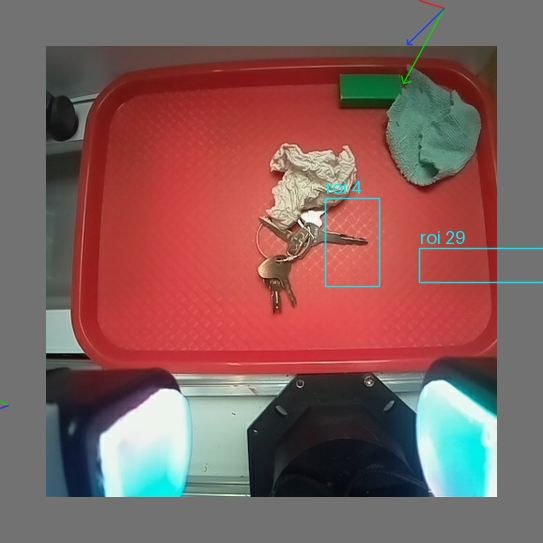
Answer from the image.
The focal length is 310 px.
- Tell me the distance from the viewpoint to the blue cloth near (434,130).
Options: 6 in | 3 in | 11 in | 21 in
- 11 in
